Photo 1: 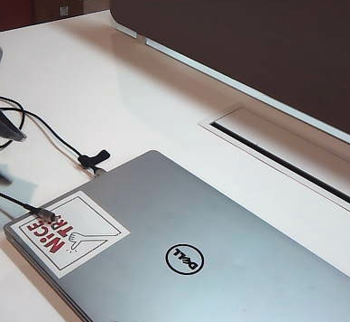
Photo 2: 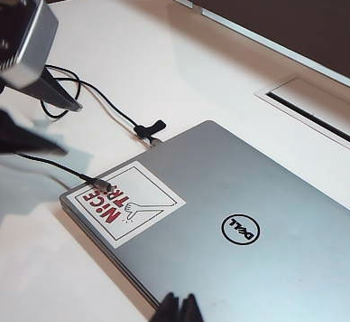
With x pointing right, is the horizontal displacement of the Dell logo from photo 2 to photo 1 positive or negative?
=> negative
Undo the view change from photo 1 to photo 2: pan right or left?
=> right
